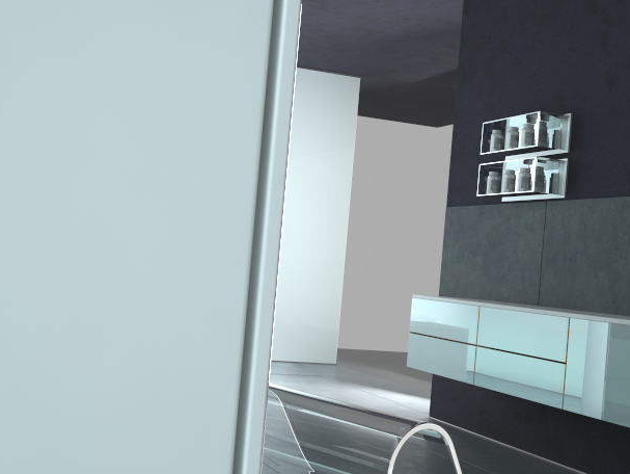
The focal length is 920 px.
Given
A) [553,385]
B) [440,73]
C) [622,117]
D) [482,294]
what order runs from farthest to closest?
[440,73] > [482,294] > [622,117] > [553,385]

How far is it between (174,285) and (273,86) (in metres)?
0.18

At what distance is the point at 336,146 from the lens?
12.1 meters

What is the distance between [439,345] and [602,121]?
1.92m

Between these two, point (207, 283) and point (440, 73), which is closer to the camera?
point (207, 283)

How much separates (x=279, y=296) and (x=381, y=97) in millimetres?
3573

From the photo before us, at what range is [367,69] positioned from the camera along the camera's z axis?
1171 cm

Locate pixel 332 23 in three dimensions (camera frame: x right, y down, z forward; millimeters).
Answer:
(180, -2230, 9675)

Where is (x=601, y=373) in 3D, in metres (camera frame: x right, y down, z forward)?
(1.56, 0.75, 5.15)

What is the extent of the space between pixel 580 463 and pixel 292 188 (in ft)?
20.5

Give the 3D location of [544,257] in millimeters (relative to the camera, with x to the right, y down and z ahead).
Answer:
(1679, 149, 6891)

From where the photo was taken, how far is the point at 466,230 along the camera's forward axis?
789cm

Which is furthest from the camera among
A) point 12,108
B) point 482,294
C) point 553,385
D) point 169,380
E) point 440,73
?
point 440,73

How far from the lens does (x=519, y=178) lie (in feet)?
22.7

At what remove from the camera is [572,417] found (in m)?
6.47

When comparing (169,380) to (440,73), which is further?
(440,73)

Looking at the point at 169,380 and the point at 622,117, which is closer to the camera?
the point at 169,380

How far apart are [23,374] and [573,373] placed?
504cm

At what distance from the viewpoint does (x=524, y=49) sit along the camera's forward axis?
7.40 meters

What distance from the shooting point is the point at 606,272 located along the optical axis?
627cm

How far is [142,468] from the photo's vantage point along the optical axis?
0.69 m

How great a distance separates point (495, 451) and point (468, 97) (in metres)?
3.06

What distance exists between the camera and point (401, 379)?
1116 cm
